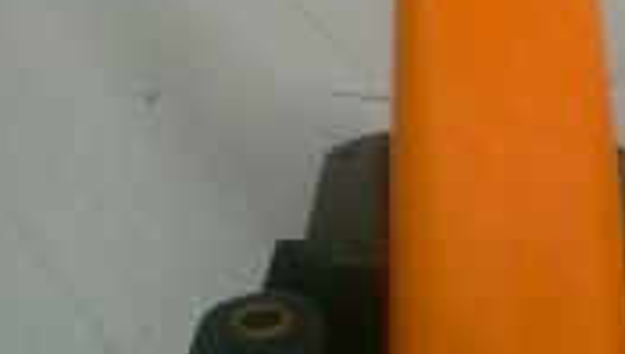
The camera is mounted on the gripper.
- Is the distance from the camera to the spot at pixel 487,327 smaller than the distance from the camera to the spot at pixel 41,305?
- Yes.
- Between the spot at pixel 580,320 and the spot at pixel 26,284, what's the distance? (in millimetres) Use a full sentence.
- The spot at pixel 580,320 and the spot at pixel 26,284 sit about 153 mm from each other.
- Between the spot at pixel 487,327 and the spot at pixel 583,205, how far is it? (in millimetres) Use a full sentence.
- The distance separating the spot at pixel 583,205 and the spot at pixel 487,327 is roughly 15 mm.
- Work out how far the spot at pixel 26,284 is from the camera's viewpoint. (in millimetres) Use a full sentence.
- The distance between the camera and the spot at pixel 26,284 comes out to 191 mm.
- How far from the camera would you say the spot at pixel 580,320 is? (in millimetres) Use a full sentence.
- The camera is separated from the spot at pixel 580,320 by 69 mm.
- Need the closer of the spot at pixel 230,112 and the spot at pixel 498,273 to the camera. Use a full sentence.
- Between the spot at pixel 230,112 and the spot at pixel 498,273, the one closer to the camera is the spot at pixel 498,273.
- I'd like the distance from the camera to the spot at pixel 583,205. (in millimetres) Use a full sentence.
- The range from the camera to the spot at pixel 583,205 is 73 mm.
